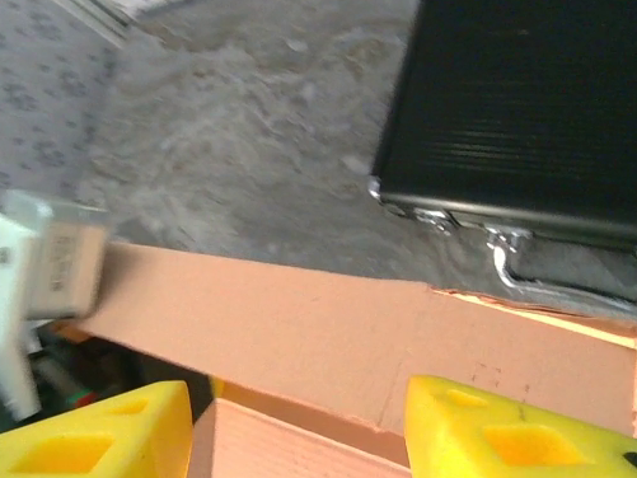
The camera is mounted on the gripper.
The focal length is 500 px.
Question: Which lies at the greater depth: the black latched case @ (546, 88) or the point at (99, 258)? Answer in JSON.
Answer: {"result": "black latched case @ (546, 88)"}

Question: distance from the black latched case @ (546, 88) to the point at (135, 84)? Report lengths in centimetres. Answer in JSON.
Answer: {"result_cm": 55.9}

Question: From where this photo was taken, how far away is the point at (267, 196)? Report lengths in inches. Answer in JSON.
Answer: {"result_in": 20.0}

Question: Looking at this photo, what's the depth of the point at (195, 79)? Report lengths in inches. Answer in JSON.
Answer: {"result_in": 24.5}

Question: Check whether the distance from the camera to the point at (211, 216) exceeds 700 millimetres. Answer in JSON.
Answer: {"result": false}

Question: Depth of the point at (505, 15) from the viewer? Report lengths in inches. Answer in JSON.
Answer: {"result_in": 14.1}

